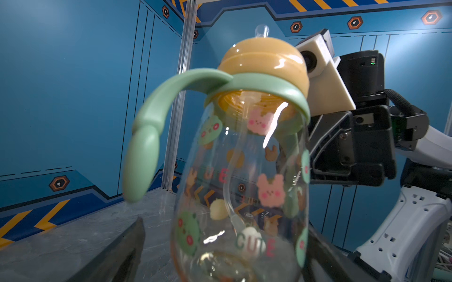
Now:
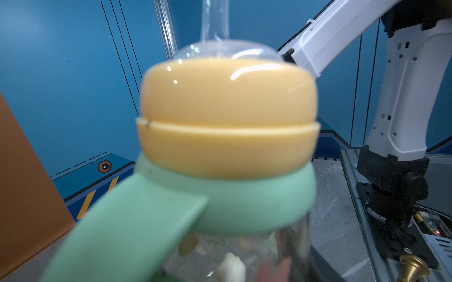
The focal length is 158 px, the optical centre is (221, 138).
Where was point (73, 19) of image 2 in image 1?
[103, 36]
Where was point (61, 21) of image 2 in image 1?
[92, 33]
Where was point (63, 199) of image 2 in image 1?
out of view
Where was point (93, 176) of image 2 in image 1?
[38, 191]
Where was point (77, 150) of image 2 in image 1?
[37, 155]
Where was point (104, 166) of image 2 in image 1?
[58, 182]
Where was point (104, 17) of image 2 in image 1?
[132, 45]
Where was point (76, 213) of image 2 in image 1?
out of view
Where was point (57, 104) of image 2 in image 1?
[43, 101]
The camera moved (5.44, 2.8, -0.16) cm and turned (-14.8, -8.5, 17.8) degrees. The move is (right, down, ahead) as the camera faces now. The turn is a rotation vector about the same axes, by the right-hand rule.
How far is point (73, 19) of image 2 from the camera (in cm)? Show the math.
Same point in image 1: (103, 36)
Lens distortion: small, but non-square pixels can throw off triangulation
Depth ≈ 48.7 cm
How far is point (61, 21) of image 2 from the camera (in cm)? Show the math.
Same point in image 1: (92, 33)
Lens distortion: small, but non-square pixels can throw off triangulation
Depth ≈ 46.5 cm
